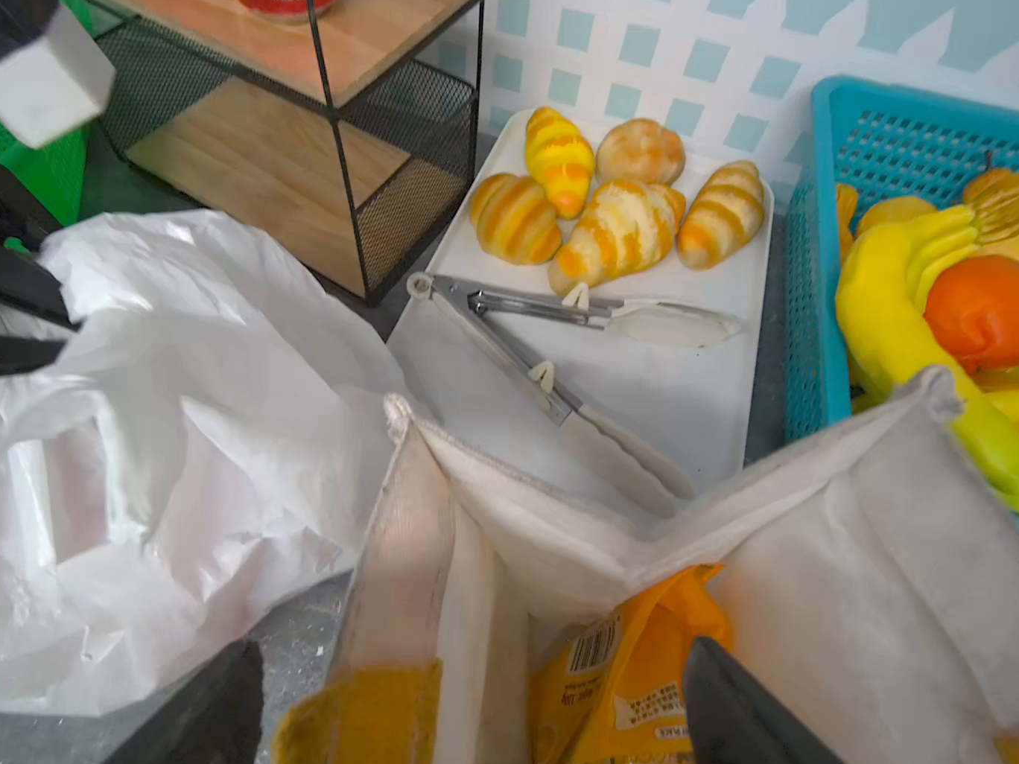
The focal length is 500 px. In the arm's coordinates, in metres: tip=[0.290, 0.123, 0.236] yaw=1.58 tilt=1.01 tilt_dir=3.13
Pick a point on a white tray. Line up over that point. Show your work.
White tray: pixel (675, 395)
Spot straight below the gripper: (456, 699)
Offset right in the picture ≈ 0.164 m
Offset up in the picture ≈ 0.186 m
Picture right, in the arm's axes = (cos(yaw), sin(yaw)) = (cos(1.58), sin(1.58)) = (-0.009, 1.000)
Picture up, in the arm's axes = (-sin(yaw), cos(yaw)) = (-1.000, -0.009)
Move = offset right · picture right + offset up · picture up = 0.164 · (-0.009, 1.000) + 0.186 · (-1.000, -0.009) = (-0.187, 0.162) m
New position = tip + move = (0.290, 0.123) + (-0.187, 0.162) = (0.103, 0.285) m
Distance to move = √((-0.187)² + 0.162²) = 0.247 m
Lined up already (within 0.02 m)? 0.247 ≥ 0.02, so no
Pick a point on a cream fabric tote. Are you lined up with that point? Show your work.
Cream fabric tote: pixel (899, 574)
Spot straight below the gripper: (456, 699)
Offset right in the picture ≈ 0.107 m
Offset up in the picture ≈ 0.021 m
Picture right, in the arm's axes = (cos(yaw), sin(yaw)) = (cos(1.58), sin(1.58)) = (-0.009, 1.000)
Picture up, in the arm's axes = (-sin(yaw), cos(yaw)) = (-1.000, -0.009)
Move = offset right · picture right + offset up · picture up = 0.107 · (-0.009, 1.000) + 0.021 · (-1.000, -0.009) = (-0.022, 0.107) m
New position = tip + move = (0.290, 0.123) + (-0.022, 0.107) = (0.268, 0.230) m
Distance to move = √((-0.022)² + 0.107²) = 0.109 m
Lined up (within 0.02 m)? 0.109 ≥ 0.02, so no
